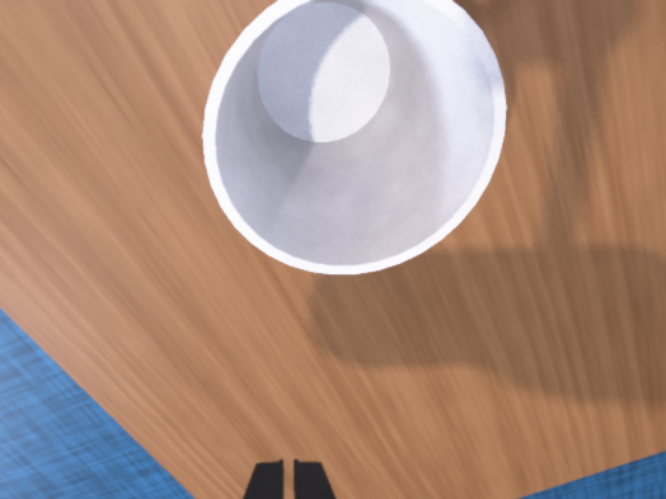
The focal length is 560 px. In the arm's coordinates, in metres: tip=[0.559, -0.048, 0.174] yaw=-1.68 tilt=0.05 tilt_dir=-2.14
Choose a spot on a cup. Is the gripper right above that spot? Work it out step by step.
Cup: pixel (353, 130)
Going straight down, the gripper lands at: (271, 223)
Offset right in the image ≈ 0.034 m
Offset up in the image ≈ 0.042 m
Image right, in the arm's axes = (cos(yaw), sin(yaw)) = (cos(-1.68), sin(-1.68)) = (-0.109, -0.994)
Image up, in the arm's axes = (-sin(yaw), cos(yaw)) = (0.994, -0.109)
Move = offset right * image right + offset up * image up = 0.034 * (-0.109, -0.994) + 0.042 * (0.994, -0.109) = (0.038, -0.038) m
New position = tip + move = (0.559, -0.048) + (0.038, -0.038) = (0.597, -0.086) m
Distance to move = sqrt(0.038^2 + (-0.038)^2) = 0.054 m
Lined up (within 0.02 m)? 0.054 >= 0.02, so no
